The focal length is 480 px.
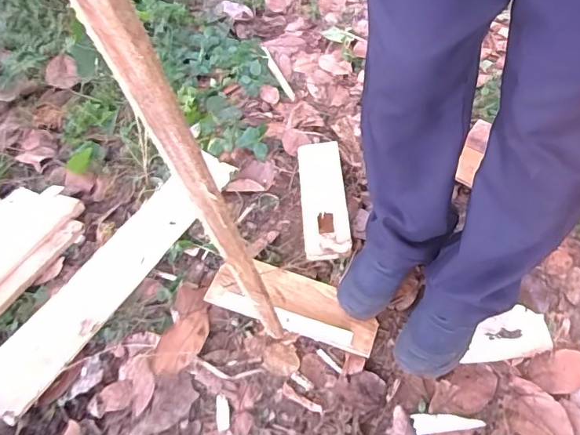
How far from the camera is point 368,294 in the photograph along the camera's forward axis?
0.88 m

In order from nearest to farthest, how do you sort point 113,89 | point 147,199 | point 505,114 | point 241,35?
1. point 505,114
2. point 147,199
3. point 113,89
4. point 241,35

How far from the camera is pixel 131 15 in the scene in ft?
0.85

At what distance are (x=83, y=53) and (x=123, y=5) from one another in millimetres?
1245

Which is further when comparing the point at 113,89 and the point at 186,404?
the point at 113,89

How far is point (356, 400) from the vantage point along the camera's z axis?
82.4cm

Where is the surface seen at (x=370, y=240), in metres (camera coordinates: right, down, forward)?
(0.156, 0.041, 0.914)

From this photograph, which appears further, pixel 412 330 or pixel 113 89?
pixel 113 89

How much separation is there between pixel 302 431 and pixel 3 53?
4.150 ft

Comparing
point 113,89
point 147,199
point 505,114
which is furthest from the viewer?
point 113,89

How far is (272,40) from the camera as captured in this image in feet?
4.68

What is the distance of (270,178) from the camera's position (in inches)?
44.21

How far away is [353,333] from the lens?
0.89 meters

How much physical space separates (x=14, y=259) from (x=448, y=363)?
0.82 metres

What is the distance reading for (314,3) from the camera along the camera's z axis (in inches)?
58.05

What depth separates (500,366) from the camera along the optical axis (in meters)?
0.83

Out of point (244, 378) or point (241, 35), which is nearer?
point (244, 378)

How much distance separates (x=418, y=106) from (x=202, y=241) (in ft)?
1.92

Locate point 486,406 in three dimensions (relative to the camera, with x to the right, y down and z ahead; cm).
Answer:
(32.4, 30.5, 79.5)

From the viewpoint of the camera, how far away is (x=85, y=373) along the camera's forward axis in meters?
0.91

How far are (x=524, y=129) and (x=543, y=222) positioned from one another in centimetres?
15.0

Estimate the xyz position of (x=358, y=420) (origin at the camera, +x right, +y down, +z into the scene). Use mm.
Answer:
(114, 318, 807)

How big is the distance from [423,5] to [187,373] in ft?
2.32
